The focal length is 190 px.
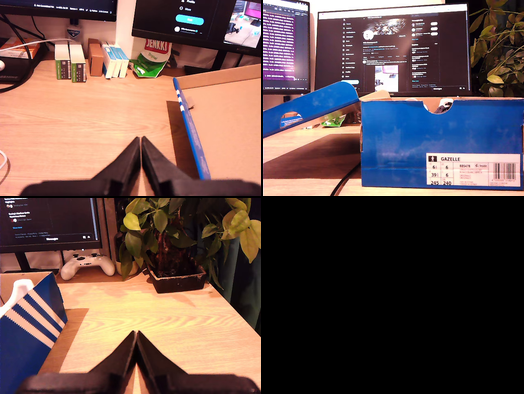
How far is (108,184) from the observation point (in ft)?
0.185

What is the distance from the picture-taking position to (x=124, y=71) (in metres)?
0.512

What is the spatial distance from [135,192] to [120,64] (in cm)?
41.9

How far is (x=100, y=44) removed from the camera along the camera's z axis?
1.957ft

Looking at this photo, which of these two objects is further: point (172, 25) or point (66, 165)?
point (172, 25)

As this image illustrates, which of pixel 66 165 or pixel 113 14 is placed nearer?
pixel 66 165

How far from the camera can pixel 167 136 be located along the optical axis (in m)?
0.337

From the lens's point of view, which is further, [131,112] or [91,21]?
[91,21]

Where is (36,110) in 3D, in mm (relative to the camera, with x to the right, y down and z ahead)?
(-170, 22, 354)

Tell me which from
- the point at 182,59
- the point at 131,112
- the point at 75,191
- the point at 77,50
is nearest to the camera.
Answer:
the point at 75,191

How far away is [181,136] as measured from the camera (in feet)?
1.121

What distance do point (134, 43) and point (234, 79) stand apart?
1.107ft

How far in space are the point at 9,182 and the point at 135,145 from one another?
0.665ft

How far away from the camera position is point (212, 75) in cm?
34.5

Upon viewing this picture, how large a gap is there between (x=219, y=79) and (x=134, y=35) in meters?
0.241

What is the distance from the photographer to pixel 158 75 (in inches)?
22.28

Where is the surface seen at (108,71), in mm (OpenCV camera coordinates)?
(-56, -67, 495)

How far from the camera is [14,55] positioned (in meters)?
0.479

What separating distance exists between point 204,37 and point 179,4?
0.100 meters

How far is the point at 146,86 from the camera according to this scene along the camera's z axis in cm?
49.3

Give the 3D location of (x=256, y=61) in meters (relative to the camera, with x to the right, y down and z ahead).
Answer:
(0.417, -0.119, 0.625)

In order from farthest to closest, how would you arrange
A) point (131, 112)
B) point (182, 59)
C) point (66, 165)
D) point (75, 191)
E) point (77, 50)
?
1. point (182, 59)
2. point (77, 50)
3. point (131, 112)
4. point (66, 165)
5. point (75, 191)

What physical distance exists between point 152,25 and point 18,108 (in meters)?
0.341
